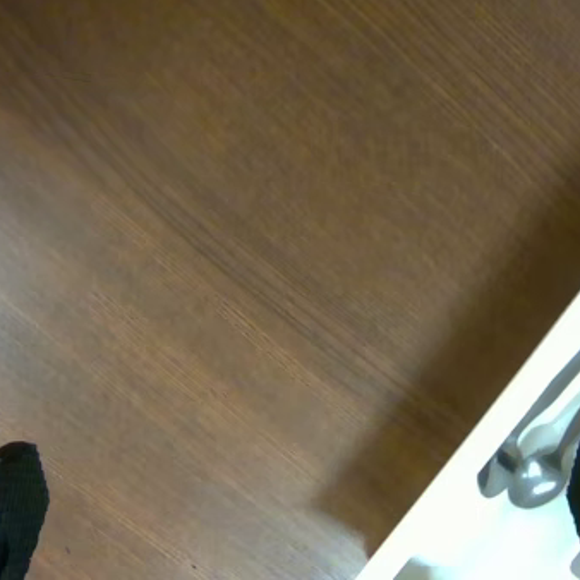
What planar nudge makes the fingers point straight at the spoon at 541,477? right: 14.6 centimeters; down: 20.1 centimeters
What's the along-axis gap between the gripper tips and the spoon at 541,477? 19.0 centimeters
